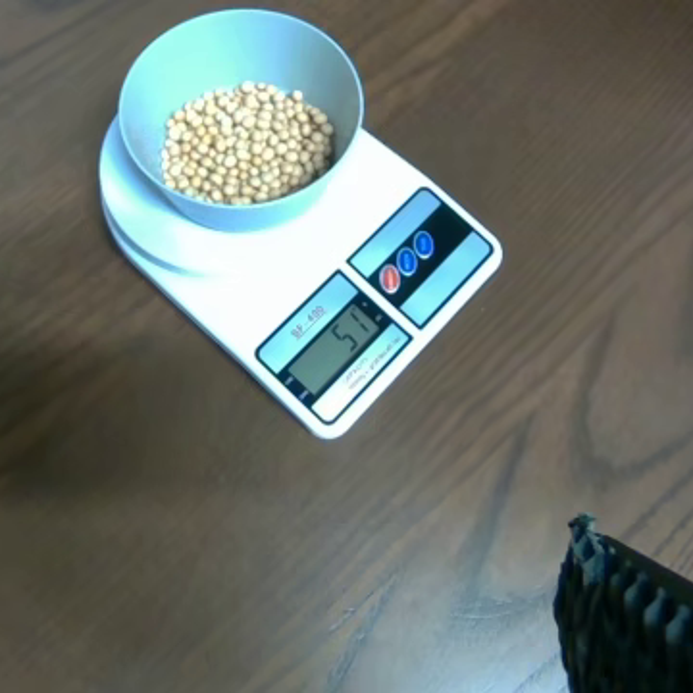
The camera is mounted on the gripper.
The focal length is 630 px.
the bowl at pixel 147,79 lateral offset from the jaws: 0.063 meters left
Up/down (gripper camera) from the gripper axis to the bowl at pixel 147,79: up
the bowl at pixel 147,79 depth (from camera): 0.323 meters
